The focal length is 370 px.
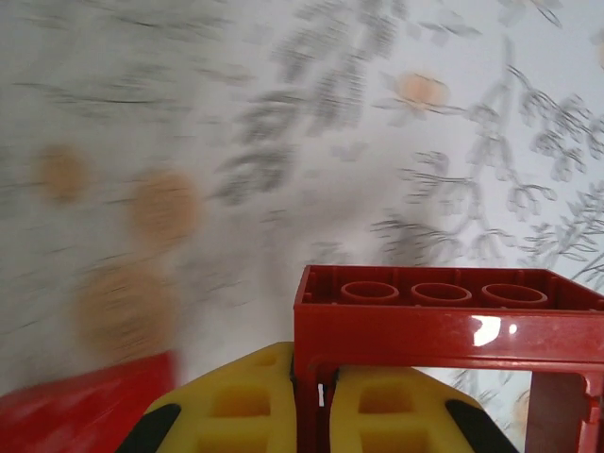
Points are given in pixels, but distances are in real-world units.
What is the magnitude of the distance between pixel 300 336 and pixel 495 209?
0.344 ft

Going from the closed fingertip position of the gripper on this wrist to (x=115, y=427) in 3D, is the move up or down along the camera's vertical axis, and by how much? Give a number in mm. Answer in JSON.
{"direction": "down", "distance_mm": 30}

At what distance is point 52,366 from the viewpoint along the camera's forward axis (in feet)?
0.441

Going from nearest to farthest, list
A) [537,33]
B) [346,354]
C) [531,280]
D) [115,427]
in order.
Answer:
[346,354] → [531,280] → [115,427] → [537,33]

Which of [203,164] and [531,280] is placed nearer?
[531,280]

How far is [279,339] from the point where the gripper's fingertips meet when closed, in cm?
4.6

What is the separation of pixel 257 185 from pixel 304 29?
61mm

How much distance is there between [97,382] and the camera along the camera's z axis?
0.120 meters

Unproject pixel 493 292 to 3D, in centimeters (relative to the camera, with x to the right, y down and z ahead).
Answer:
(4.5, 1.6, 8.7)

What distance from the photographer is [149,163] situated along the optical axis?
0.442 ft

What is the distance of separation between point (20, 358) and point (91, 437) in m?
0.044

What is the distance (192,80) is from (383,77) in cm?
7.1

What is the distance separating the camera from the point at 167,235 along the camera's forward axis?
0.135 m

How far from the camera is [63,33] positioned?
133 mm

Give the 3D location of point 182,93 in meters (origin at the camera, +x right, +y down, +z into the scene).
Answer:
(-0.045, -0.049, 0.135)

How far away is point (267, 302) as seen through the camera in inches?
5.40

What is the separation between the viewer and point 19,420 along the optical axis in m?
0.116

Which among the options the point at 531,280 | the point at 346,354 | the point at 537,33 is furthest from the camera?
the point at 537,33

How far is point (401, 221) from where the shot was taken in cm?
13.8

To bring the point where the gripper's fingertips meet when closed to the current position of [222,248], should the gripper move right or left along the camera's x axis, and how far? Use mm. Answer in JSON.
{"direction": "left", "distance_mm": 33}

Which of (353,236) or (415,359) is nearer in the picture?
(415,359)

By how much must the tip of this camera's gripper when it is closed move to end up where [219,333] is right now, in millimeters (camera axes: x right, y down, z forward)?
(-34, 5, 43)

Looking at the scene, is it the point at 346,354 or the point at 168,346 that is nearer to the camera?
the point at 346,354

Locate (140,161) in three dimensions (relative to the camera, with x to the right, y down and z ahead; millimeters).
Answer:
(-61, -24, 135)

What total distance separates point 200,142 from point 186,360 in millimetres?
81

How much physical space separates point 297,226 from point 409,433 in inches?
3.48

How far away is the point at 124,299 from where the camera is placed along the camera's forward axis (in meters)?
0.135
